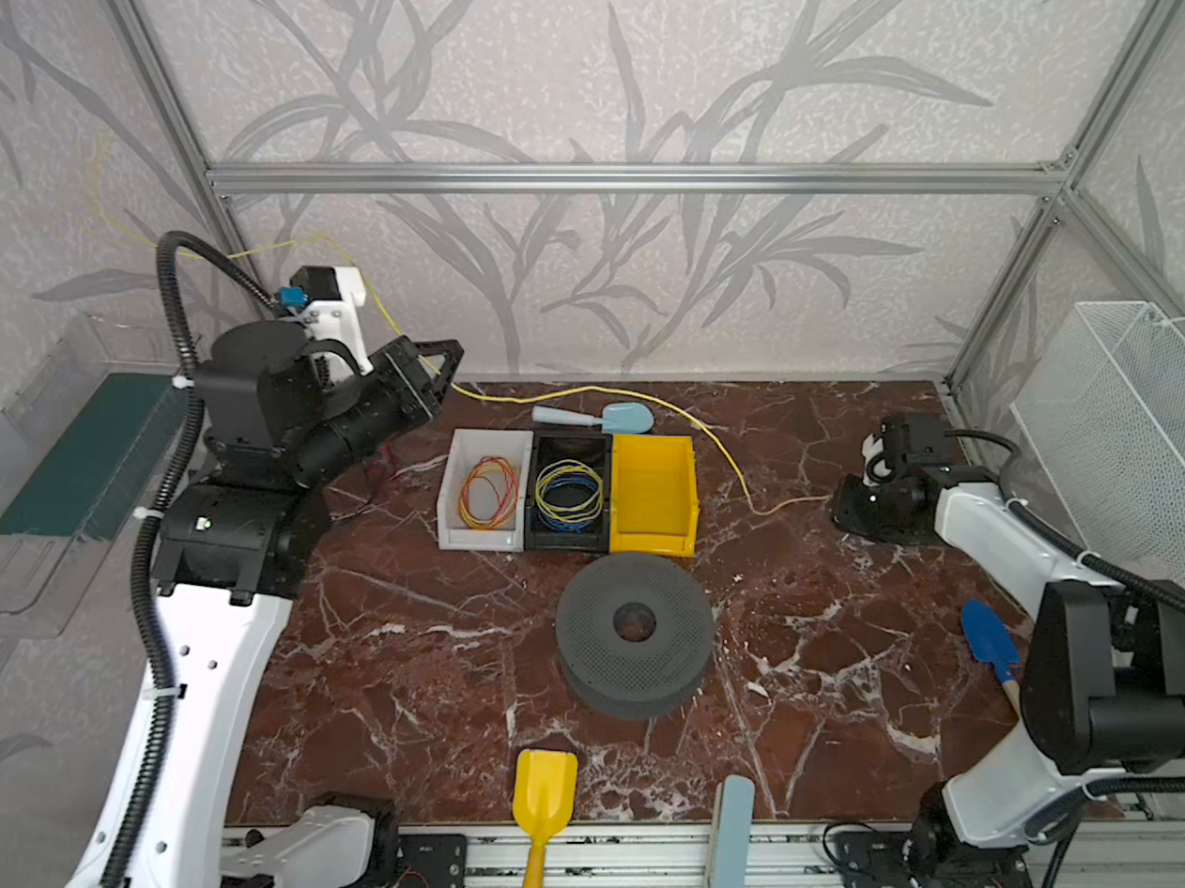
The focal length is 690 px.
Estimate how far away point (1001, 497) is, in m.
0.63
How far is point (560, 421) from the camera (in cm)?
117.8
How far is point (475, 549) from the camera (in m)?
1.02
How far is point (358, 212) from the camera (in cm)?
102.9
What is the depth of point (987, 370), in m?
1.21
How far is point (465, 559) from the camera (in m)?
1.01
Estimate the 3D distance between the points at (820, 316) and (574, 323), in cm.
42.5
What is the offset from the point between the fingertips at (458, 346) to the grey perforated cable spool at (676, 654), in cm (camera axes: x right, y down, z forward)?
22.1, 34.7, 22.6
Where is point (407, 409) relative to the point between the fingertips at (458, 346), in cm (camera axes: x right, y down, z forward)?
-2.3, 6.0, -8.1
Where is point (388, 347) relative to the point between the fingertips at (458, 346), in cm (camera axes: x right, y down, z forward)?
-3.2, 1.4, -10.2
